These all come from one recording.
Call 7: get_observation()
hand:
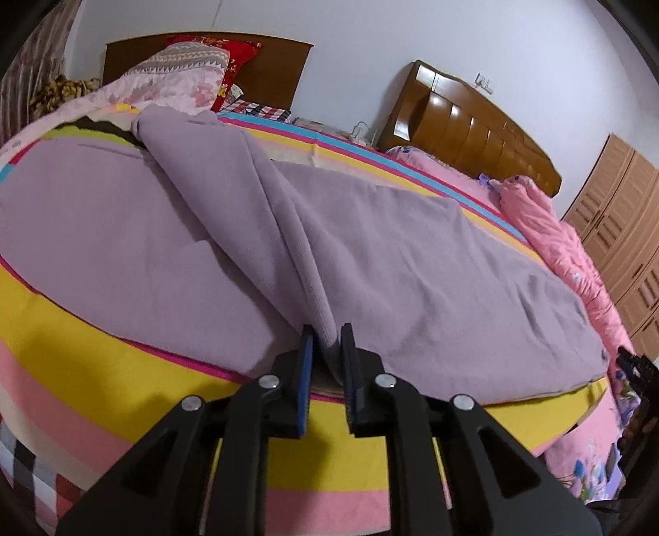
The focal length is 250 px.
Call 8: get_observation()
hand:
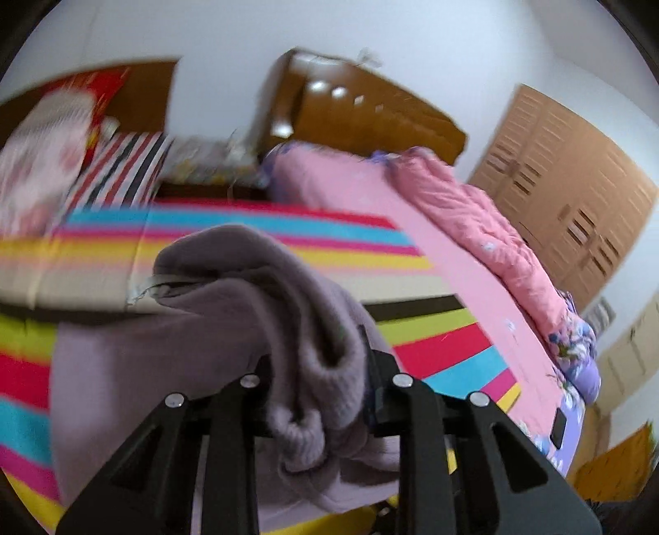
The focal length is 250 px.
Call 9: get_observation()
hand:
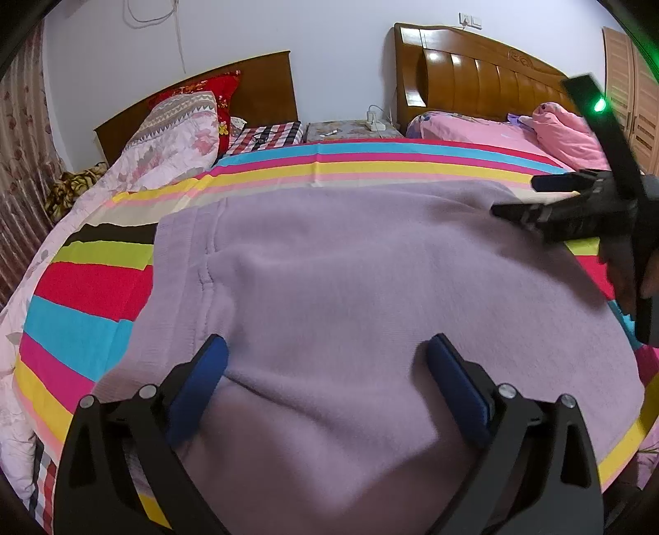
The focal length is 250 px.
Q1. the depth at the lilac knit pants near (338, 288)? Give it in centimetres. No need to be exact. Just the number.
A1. 12

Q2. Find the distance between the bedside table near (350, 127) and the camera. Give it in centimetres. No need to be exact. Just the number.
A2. 121

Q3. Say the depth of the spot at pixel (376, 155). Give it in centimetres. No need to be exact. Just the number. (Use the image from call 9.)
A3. 37

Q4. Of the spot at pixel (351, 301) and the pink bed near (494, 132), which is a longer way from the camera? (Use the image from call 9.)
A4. pink bed near (494, 132)

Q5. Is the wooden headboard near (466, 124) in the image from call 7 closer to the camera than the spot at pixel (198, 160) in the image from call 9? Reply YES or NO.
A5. NO

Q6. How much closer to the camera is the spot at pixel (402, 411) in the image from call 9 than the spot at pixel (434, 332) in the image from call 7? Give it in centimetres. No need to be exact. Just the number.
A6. 7

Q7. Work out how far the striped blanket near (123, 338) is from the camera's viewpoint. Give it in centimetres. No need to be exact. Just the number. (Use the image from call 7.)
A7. 10

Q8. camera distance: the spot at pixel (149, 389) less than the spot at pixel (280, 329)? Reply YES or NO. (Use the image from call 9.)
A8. YES

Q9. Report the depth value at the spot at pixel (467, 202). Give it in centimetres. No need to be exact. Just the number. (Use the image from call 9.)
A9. 19

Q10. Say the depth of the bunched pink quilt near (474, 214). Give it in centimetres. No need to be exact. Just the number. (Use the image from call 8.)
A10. 108

